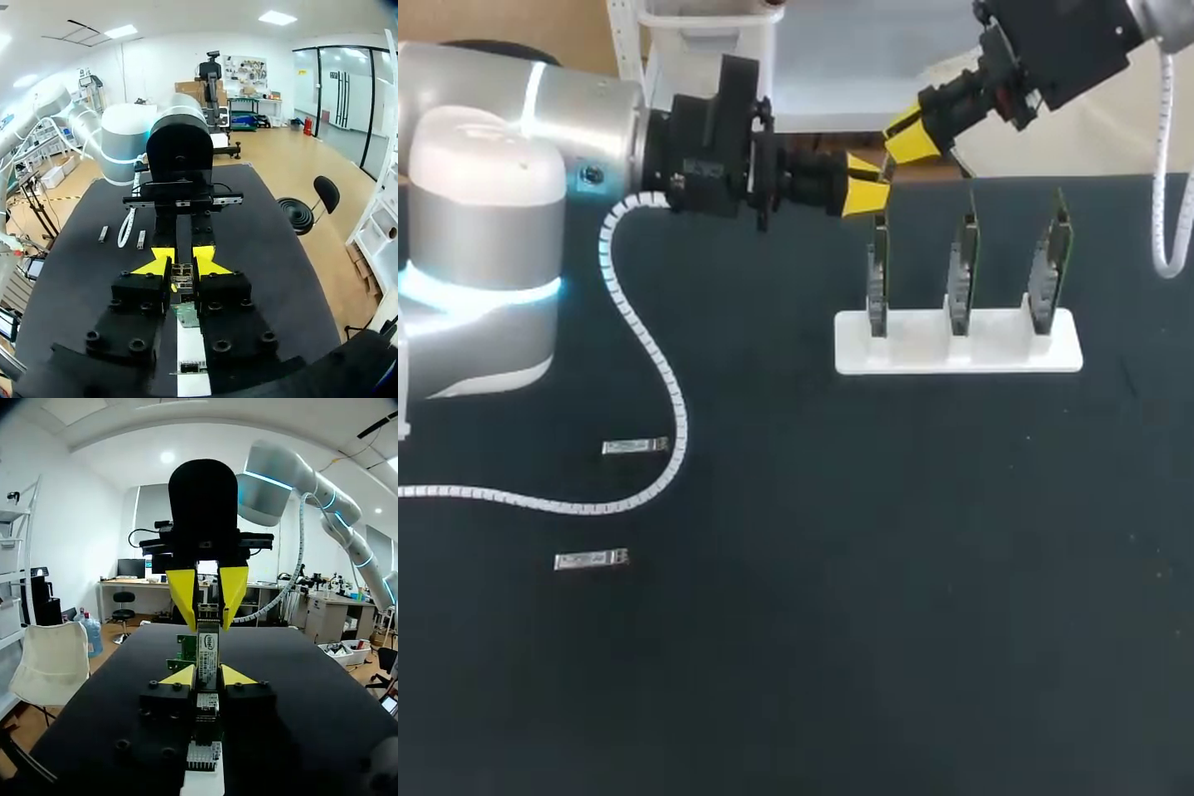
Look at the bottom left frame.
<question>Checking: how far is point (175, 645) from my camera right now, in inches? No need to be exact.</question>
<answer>21 inches.</answer>
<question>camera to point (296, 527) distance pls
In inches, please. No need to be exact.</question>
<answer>108 inches.</answer>
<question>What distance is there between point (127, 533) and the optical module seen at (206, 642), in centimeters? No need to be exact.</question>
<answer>347 centimeters.</answer>
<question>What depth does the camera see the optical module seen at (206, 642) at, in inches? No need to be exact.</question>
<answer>4 inches.</answer>
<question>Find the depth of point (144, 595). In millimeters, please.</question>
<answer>3116 millimeters.</answer>
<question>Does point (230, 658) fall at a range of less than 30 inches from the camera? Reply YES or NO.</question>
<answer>YES.</answer>
